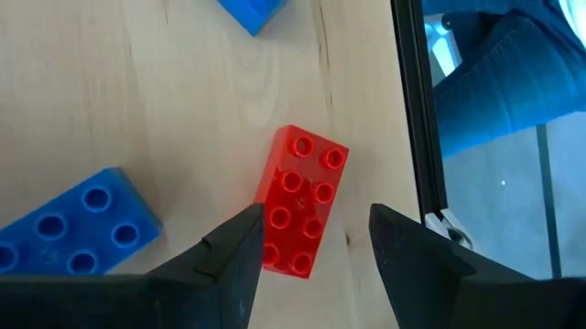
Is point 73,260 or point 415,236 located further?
point 73,260

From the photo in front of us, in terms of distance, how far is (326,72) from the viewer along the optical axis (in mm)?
151

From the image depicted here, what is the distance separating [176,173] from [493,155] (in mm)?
1380

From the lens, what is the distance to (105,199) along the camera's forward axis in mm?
104

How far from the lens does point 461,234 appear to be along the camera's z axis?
173 millimetres

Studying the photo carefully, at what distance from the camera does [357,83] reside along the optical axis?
0.514 ft

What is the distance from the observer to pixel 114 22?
0.389 feet

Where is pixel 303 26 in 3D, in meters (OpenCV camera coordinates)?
(0.004, -0.069, 0.146)

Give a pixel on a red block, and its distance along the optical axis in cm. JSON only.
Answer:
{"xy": [302, 201], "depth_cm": 13.0}

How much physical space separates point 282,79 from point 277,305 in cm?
11.0

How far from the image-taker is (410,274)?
7.7 cm

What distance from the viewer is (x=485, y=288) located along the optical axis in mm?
52

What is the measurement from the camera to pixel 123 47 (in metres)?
0.120

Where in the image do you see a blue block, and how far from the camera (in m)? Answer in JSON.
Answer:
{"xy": [70, 228], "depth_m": 0.100}

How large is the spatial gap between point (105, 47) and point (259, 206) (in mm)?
90

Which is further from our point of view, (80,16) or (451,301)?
(80,16)

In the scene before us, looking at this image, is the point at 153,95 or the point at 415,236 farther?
the point at 153,95

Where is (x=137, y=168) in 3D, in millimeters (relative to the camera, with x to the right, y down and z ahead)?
(-66, 0, 123)
